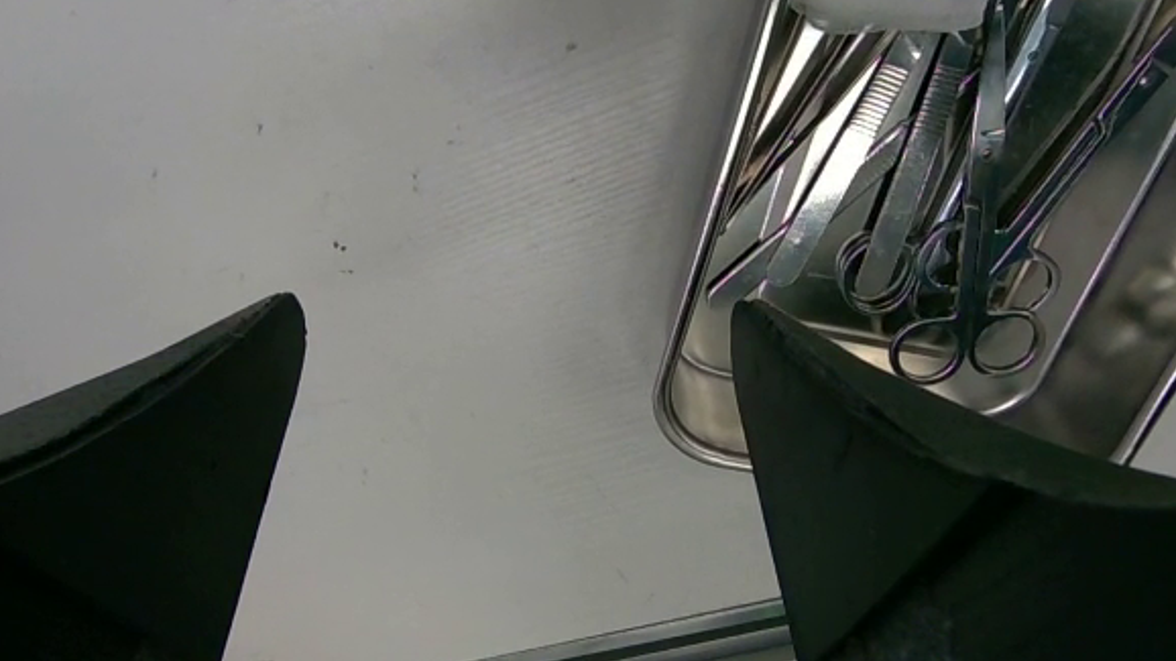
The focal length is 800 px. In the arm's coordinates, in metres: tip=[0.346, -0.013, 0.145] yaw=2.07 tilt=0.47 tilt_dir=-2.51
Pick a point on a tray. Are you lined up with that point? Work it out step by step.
Tray: pixel (1126, 232)
Where the gripper would land: (563, 114)
Error right in the image ≈ 0.187 m
Error up in the image ≈ -0.033 m
Image right, in the arm's axes = (cos(yaw), sin(yaw)) = (cos(2.07), sin(2.07)) = (-0.479, 0.878)
Image up, in the arm's axes = (-sin(yaw), cos(yaw)) = (-0.878, -0.479)
Move = error right · image right + error up · image up = 0.187 · (-0.479, 0.878) + (-0.033) · (-0.878, -0.479) = (-0.061, 0.180) m
Target = tip + move = (0.346, -0.013) + (-0.061, 0.180) = (0.285, 0.167) m
Distance to move = √((-0.061)² + 0.180²) = 0.190 m
Lined up (within 0.02 m)? 0.190 ≥ 0.02, so no
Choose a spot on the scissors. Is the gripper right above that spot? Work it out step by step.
Scissors: pixel (971, 314)
Where the gripper would land: (563, 114)
Error right in the image ≈ 0.143 m
Error up in the image ≈ -0.066 m
Image right, in the arm's axes = (cos(yaw), sin(yaw)) = (cos(2.07), sin(2.07)) = (-0.479, 0.878)
Image up, in the arm's axes = (-sin(yaw), cos(yaw)) = (-0.878, -0.479)
Move = error right · image right + error up · image up = 0.143 · (-0.479, 0.878) + (-0.066) · (-0.878, -0.479) = (-0.011, 0.157) m
Target = tip + move = (0.346, -0.013) + (-0.011, 0.157) = (0.335, 0.144) m
Distance to move = √((-0.011)² + 0.157²) = 0.157 m
Lined up (within 0.02 m)? 0.157 ≥ 0.02, so no
